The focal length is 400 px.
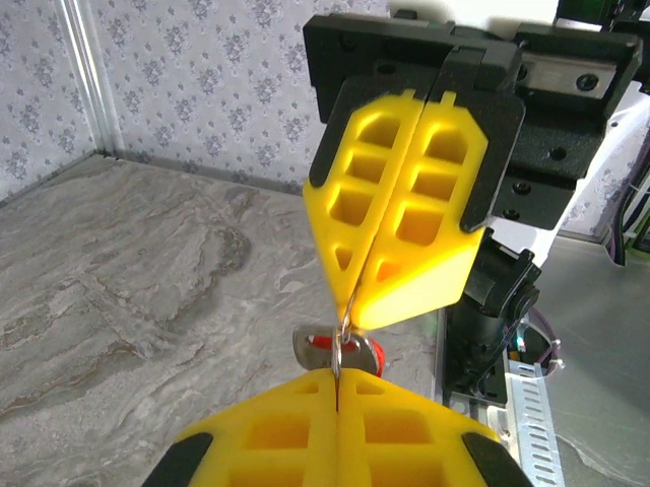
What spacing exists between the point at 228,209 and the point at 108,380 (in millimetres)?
351

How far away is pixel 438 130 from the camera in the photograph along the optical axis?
0.110 metres

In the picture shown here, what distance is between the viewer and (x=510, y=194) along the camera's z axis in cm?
15.0

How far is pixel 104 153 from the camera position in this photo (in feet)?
2.874

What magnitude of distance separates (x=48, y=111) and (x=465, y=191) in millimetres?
870

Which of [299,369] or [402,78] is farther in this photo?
[299,369]

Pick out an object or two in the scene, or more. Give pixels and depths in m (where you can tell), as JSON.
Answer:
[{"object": "keyring", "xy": [345, 323]}, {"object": "key", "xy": [355, 351], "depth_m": 0.107}]

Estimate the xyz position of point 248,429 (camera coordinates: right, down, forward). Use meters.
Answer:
(-0.014, 0.032, 0.068)

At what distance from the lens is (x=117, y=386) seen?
41.8 centimetres

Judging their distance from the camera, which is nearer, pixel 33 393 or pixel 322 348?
pixel 322 348

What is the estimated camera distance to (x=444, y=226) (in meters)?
0.101

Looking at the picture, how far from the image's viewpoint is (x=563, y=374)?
478mm

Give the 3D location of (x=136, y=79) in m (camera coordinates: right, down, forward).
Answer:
(-0.383, -0.327, 0.783)

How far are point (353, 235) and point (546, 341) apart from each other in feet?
1.680

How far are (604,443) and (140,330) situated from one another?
1.743 ft

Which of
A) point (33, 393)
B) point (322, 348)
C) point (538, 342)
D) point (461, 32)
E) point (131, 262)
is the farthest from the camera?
point (131, 262)

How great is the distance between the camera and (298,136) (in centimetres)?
76.9

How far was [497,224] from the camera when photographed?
1.367 ft
